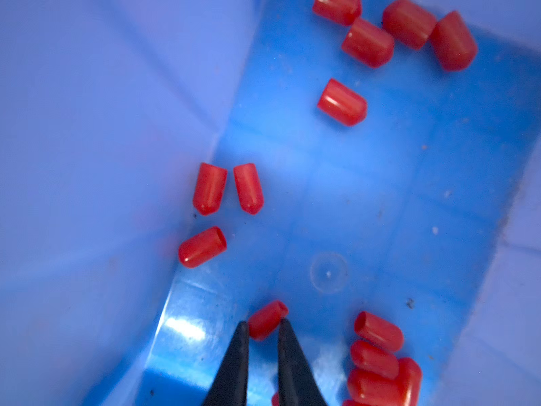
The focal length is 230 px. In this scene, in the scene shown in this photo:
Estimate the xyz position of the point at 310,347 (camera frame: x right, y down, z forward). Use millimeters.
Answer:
(18, 61, 102)

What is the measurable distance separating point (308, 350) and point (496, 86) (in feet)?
0.431

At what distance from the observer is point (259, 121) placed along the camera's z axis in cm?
9.7

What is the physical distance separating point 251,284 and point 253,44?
96 millimetres

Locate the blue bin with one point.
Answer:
[57, 175]

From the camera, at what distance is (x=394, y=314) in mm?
101

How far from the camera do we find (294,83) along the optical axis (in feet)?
0.316

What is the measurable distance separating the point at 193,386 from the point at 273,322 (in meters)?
0.050

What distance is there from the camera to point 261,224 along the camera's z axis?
10.0 cm

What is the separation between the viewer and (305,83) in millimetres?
96

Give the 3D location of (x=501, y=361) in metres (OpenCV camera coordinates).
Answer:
(0.090, 0.057, 0.090)

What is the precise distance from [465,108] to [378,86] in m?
0.037

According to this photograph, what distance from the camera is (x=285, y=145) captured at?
0.098 metres

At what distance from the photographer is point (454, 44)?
0.286 ft

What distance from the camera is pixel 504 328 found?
0.092 meters
